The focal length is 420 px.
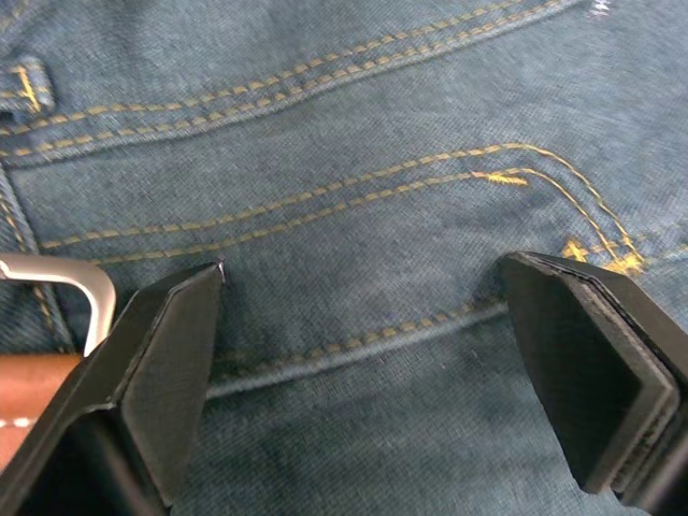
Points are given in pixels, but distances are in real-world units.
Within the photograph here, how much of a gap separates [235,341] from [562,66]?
0.113m

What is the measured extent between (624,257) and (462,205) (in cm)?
4.2

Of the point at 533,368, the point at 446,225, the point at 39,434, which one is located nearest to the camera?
the point at 39,434

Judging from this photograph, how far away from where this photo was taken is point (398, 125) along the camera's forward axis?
0.351ft

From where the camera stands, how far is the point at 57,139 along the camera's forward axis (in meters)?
0.101

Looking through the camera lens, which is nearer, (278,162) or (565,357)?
(565,357)

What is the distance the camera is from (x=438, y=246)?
0.332ft

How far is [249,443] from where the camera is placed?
3.41 inches

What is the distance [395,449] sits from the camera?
0.092 metres

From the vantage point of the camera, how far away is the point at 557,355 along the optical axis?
0.248 feet

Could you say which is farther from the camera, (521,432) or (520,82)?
(520,82)

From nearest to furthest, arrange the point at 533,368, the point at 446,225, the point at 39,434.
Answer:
the point at 39,434 → the point at 533,368 → the point at 446,225

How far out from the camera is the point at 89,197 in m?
0.098

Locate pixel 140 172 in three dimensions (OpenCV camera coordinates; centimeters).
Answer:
(-4.8, -1.9, 10.0)

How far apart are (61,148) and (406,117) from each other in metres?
0.084

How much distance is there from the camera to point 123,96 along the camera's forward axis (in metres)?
0.104

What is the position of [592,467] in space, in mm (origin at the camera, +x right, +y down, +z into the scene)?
(40, 34, 68)

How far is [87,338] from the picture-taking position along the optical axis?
85 mm

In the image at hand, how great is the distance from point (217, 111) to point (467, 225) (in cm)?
6.8

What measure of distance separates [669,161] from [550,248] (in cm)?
4.2

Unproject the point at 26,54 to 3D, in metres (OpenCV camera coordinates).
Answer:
(-0.077, -0.049, 0.102)

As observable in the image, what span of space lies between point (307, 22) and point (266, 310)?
0.075 metres

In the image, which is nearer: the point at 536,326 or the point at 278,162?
the point at 536,326
